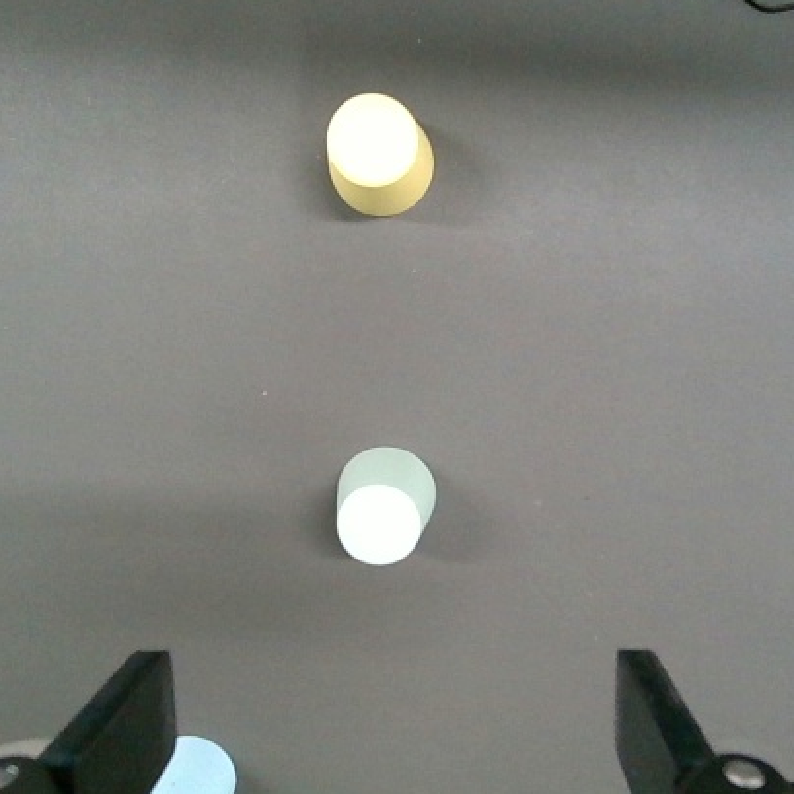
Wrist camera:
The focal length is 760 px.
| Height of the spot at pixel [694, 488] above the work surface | 0 cm |
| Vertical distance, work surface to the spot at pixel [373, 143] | 9 cm |
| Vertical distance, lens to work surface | 57 cm |
